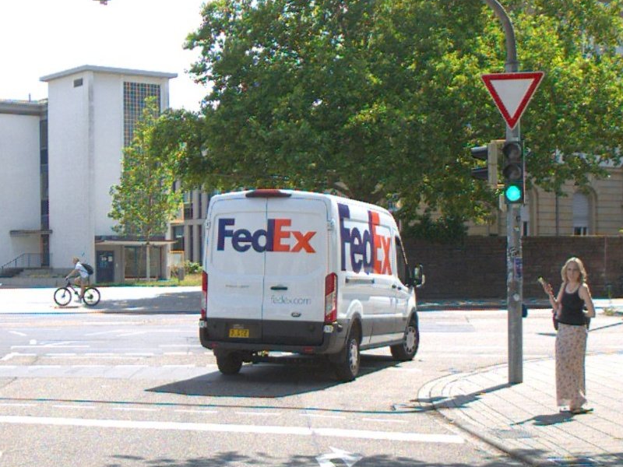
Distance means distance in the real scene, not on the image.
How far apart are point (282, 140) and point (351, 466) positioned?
36014mm

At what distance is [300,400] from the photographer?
15.1 m

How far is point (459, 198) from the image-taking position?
5192 centimetres

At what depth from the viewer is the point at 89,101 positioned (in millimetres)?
77100

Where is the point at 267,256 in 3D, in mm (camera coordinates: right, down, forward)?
(-598, 297, 16994)

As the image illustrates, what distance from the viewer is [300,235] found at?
16932mm

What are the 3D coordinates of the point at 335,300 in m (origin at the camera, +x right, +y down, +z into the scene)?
(0.31, 0.86, 16.84)

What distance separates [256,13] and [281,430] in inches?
1587

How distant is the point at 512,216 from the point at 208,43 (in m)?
20.0

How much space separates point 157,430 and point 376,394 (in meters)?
4.83

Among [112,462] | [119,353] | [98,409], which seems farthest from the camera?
[119,353]

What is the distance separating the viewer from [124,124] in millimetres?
79097

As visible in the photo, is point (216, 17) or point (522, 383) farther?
point (216, 17)

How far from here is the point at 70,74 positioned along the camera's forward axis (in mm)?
78168

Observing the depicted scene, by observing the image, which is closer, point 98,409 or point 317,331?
point 98,409

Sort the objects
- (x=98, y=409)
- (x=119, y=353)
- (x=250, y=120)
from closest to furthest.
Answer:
(x=98, y=409), (x=119, y=353), (x=250, y=120)

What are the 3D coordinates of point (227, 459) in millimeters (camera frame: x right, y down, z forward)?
(-693, 1779, 10330)

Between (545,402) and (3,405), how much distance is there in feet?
20.5

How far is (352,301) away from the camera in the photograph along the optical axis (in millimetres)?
17590

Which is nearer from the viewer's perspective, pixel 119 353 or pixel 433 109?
pixel 119 353

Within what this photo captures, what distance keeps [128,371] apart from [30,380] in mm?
1785

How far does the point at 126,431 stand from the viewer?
11906mm

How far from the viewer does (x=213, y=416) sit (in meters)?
13.3
